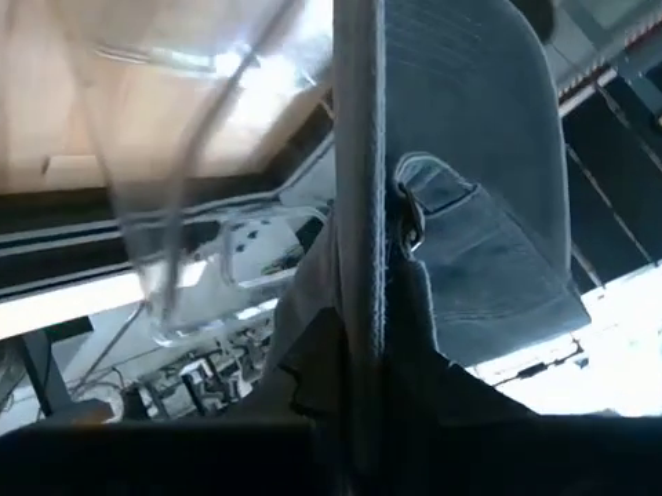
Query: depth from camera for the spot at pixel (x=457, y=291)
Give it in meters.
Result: Approx. 0.168 meters
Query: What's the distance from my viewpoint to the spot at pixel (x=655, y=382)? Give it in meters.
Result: Approx. 3.225 meters
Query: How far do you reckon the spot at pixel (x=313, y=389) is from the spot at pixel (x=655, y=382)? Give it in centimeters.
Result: Approx. 400.7 centimeters
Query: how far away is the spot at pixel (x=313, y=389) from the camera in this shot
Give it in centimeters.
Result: Approx. 6.7 centimeters
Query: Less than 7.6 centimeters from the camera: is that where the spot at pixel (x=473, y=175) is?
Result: No
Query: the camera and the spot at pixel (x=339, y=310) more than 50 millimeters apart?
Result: Yes
